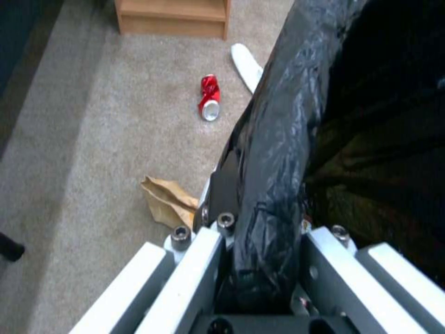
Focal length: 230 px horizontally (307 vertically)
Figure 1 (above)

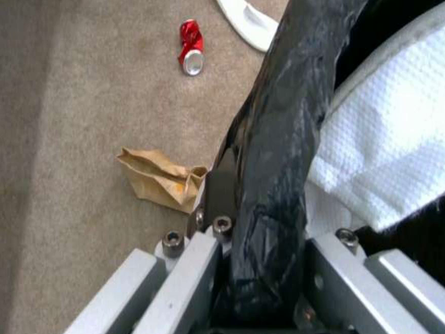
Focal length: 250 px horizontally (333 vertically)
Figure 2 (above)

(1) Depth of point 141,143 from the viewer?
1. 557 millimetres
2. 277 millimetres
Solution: 1
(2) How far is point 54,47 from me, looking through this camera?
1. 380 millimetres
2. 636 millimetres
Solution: 2
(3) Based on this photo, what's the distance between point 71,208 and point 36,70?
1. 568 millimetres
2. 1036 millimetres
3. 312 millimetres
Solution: 3
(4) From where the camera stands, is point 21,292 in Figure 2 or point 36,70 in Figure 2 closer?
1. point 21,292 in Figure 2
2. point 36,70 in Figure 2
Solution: 1
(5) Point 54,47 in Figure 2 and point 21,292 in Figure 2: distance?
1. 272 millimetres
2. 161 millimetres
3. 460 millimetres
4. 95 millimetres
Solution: 3
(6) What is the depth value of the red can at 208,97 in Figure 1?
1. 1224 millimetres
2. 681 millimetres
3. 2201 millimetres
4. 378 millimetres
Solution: 2
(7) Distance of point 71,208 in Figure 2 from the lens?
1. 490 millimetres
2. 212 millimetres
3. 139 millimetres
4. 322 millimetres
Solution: 1
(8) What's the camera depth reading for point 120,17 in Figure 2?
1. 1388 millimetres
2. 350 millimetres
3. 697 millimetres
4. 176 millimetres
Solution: 3
